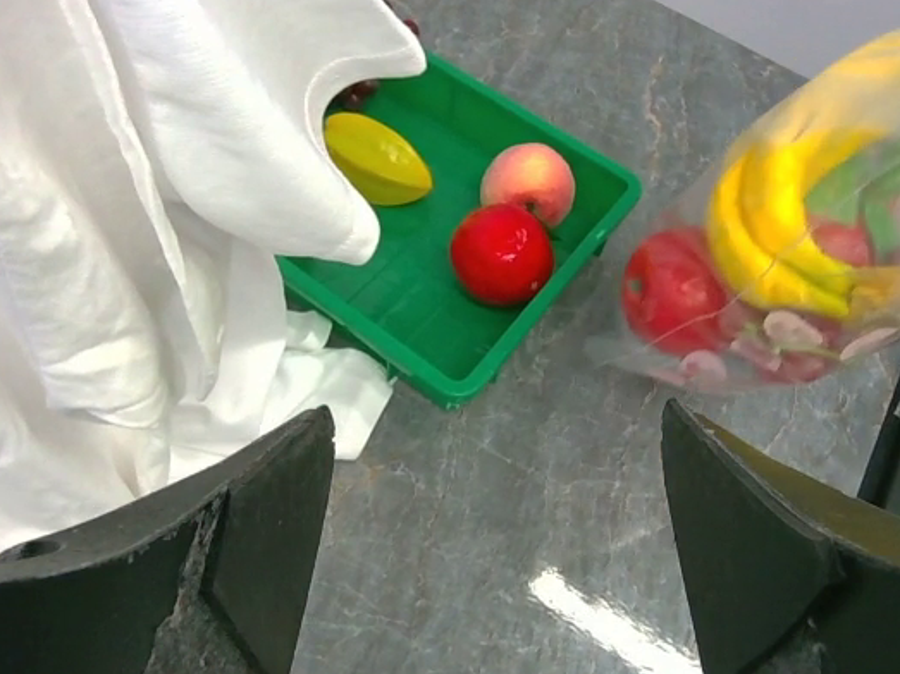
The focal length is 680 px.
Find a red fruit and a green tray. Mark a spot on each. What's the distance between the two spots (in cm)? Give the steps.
Red fruit: at (503, 257), depth ≈ 47.3 cm
Green tray: at (403, 305), depth ≈ 51.8 cm
Gap in the image plane ≈ 8.3 cm
Depth gap = 51.8 - 47.3 = 4.5 cm
Distance = √(gap in the image plane² + depth gap²) = √(8.3² + 4.5²) = 9.4 cm
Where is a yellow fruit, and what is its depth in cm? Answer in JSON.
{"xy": [381, 164], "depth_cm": 52.5}
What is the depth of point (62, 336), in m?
0.220
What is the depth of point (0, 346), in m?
0.225
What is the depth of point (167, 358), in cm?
25.5
